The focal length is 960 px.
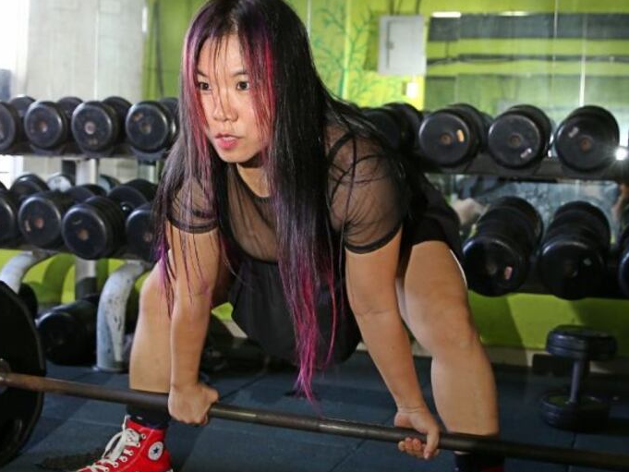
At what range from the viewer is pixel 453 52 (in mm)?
4792

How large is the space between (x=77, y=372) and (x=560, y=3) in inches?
112

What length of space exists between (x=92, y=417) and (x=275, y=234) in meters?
1.26

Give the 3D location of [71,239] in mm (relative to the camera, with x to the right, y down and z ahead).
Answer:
(-843, 12, 3266)

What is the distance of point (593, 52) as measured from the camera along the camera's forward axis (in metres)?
4.54

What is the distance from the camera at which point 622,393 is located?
3.34 meters

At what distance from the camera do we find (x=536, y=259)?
2.89m

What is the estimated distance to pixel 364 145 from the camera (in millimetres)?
1567

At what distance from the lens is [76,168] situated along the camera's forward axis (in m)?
4.08

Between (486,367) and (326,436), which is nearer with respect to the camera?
(486,367)

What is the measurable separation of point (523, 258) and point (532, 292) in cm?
18

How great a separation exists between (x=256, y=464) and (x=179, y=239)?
0.86 metres

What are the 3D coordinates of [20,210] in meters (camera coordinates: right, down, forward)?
(-1.06, -0.09, 3.39)

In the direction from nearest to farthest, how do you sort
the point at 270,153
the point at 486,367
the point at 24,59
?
the point at 270,153
the point at 486,367
the point at 24,59

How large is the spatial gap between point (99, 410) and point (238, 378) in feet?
2.25

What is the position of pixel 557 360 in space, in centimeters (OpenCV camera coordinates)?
(90, 47, 366)

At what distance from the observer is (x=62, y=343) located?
3260 millimetres

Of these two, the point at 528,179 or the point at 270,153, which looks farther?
the point at 528,179

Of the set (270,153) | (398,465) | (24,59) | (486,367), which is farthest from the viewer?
(24,59)

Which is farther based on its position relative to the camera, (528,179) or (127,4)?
(127,4)

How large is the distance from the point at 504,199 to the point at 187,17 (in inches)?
92.5

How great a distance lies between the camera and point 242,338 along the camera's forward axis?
12.5 ft

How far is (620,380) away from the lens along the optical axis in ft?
11.7
